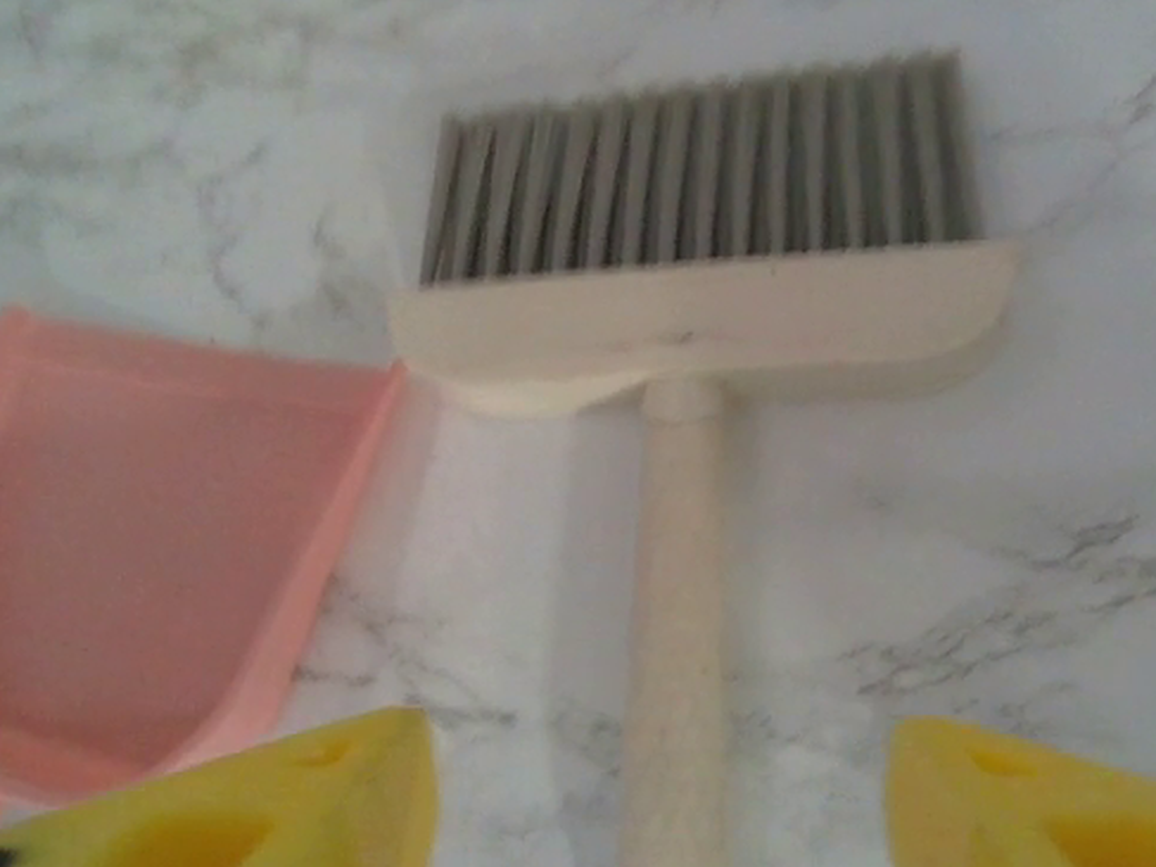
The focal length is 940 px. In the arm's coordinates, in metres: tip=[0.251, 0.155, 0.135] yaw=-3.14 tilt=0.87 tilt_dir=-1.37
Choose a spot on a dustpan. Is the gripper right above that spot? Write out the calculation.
Dustpan: pixel (126, 504)
Going straight down, the gripper lands at: (792, 792)
Error right in the image: about -0.188 m
Error up in the image: about 0.076 m
Image right, in the arm's axes = (cos(yaw), sin(yaw)) = (cos(-3.14), sin(-3.14)) = (-1.000, -0.002)
Image up, in the arm's axes = (-sin(yaw), cos(yaw)) = (0.002, -1.000)
Move = error right * image right + error up * image up = -0.188 * (-1.000, -0.002) + 0.076 * (0.002, -1.000) = (0.188, -0.076) m
Goal = tip + move = (0.251, 0.155) + (0.188, -0.076) = (0.439, 0.079) m
Distance to move = sqrt(0.188^2 + (-0.076)^2) = 0.203 m
Lined up (within 0.02 m)? 0.203 >= 0.02, so no
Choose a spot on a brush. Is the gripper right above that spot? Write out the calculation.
Brush: pixel (701, 248)
Going straight down, the gripper lands at: (792, 792)
Error right in the image: about -0.016 m
Error up in the image: about 0.134 m
Image right, in the arm's axes = (cos(yaw), sin(yaw)) = (cos(-3.14), sin(-3.14)) = (-1.000, -0.002)
Image up, in the arm's axes = (-sin(yaw), cos(yaw)) = (0.002, -1.000)
Move = error right * image right + error up * image up = -0.016 * (-1.000, -0.002) + 0.134 * (0.002, -1.000) = (0.016, -0.134) m
Goal = tip + move = (0.251, 0.155) + (0.016, -0.134) = (0.267, 0.021) m
Distance to move = sqrt(0.016^2 + (-0.134)^2) = 0.135 m
Lined up (within 0.02 m)? 0.135 >= 0.02, so no
